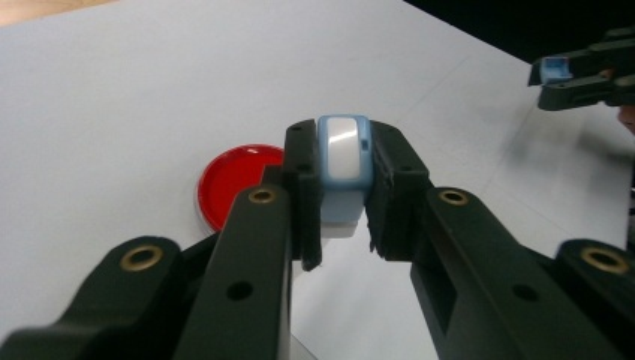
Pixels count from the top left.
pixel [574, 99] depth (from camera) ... 24.4 centimeters
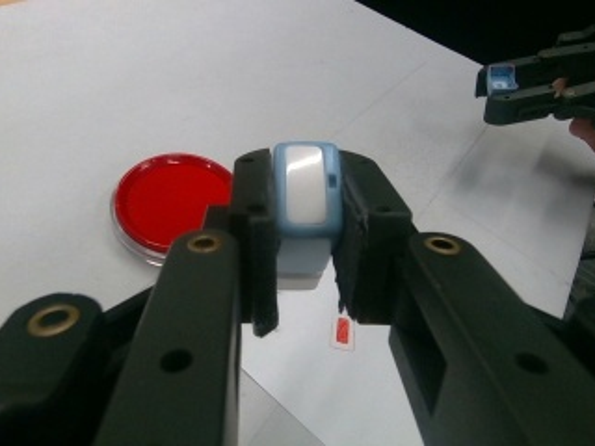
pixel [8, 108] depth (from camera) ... 26.2 centimeters
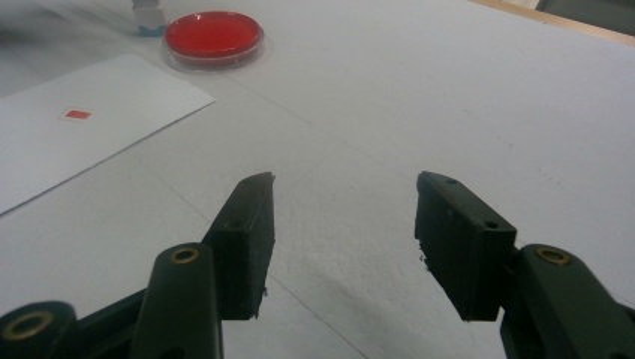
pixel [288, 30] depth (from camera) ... 30.1 centimeters
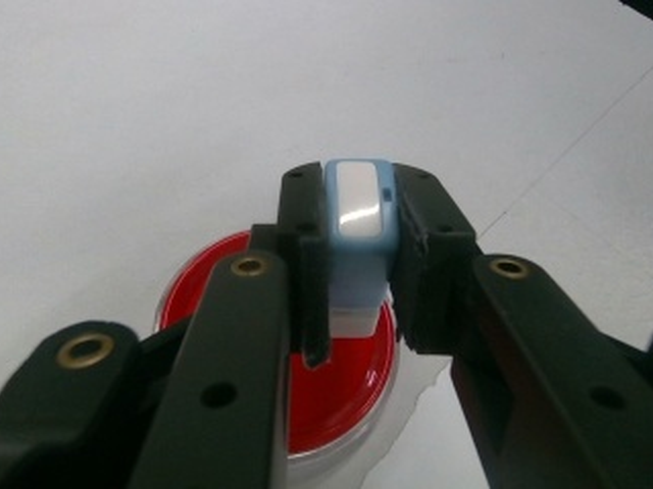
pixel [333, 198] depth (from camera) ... 10.0 centimeters
